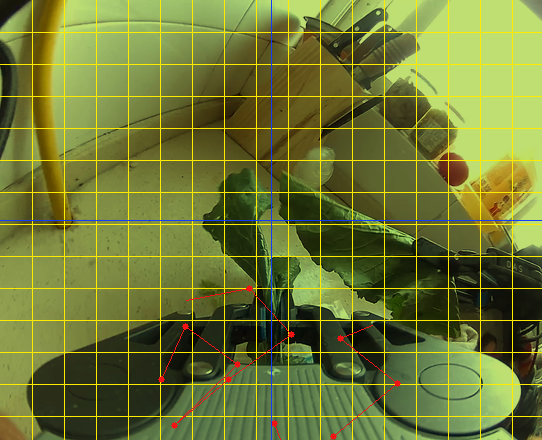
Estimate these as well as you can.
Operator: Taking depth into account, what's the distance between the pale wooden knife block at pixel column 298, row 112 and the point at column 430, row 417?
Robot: 13.8 inches
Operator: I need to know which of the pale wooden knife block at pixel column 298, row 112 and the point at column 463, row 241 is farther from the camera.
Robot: the point at column 463, row 241
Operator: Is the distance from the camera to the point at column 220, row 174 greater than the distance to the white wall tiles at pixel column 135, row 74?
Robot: yes
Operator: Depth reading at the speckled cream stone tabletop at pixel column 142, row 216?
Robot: 9.1 inches
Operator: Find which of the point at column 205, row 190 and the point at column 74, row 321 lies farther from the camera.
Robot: the point at column 205, row 190
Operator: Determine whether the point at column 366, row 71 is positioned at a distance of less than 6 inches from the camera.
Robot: no
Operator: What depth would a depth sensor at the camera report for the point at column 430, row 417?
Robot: 1.4 inches
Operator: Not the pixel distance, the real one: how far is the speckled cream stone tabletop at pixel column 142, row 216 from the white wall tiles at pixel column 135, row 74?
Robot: 5.8 inches
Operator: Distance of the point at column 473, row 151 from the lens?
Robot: 16.0 inches
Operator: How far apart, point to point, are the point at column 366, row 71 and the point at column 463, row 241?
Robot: 15.1 inches
